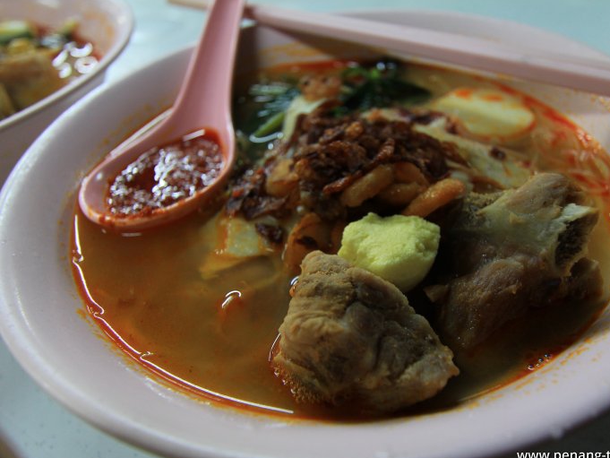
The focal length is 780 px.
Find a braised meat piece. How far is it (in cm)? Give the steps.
Location: (356, 341)
Edge pixels: (290, 302), (439, 390)
Size in the image = √((439 - 290)² + (390 - 302)²) = 173 px
Actual size ≈ 4.7 cm
Distance from the camera = focal length × actual size / size in the image = 780 × 4.7 / 173 = 21.2 cm
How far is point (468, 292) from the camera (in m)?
0.232
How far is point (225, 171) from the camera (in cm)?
29.7
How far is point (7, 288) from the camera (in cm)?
22.9
